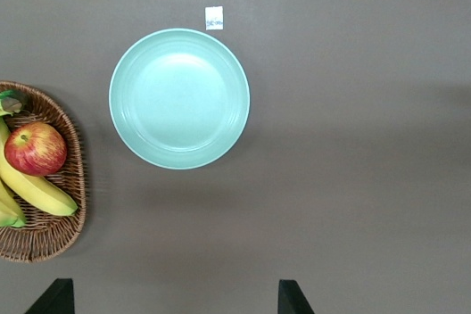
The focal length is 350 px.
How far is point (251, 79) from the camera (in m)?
0.504
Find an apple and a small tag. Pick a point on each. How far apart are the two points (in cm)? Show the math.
Apple: pixel (34, 148), depth ≈ 45.1 cm
Small tag: pixel (212, 13), depth ≈ 48.1 cm
Gap in the image plane ≈ 30.1 cm
Depth gap = 48.1 - 45.1 = 3.0 cm
Total distance = √(gap in the image plane² + depth gap²) = √(30.1² + 3.0²) = 30.2 cm
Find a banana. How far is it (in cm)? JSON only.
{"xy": [37, 190], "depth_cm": 49.1}
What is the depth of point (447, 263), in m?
0.580
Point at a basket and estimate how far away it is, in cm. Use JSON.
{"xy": [48, 235], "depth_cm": 54.8}
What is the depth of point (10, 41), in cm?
49.0
